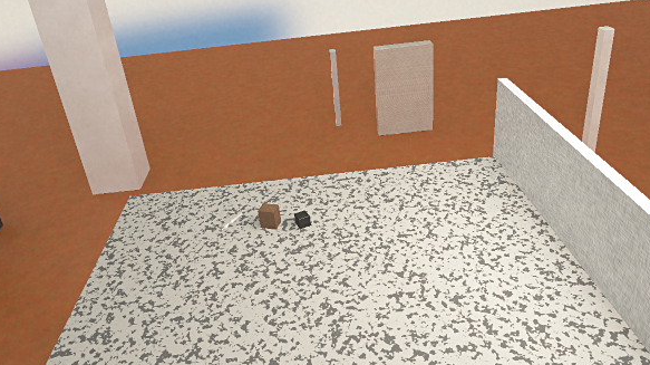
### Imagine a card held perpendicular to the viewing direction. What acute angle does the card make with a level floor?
59°

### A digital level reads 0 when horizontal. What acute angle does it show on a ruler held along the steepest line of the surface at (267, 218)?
89°

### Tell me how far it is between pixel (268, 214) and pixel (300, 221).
0.068m

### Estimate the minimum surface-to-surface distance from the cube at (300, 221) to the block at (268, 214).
0.032m

